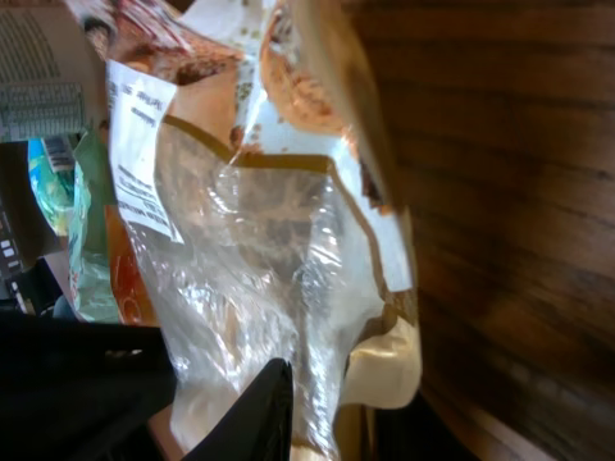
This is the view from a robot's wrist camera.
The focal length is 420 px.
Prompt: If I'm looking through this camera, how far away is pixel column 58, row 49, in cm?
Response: 19.4

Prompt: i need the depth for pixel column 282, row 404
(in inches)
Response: 3.2

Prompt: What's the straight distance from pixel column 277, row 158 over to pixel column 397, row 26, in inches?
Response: 1.3

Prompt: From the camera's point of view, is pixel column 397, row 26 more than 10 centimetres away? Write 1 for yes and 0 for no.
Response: 0

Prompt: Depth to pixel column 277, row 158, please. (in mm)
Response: 85

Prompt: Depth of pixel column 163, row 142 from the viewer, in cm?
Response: 10.7

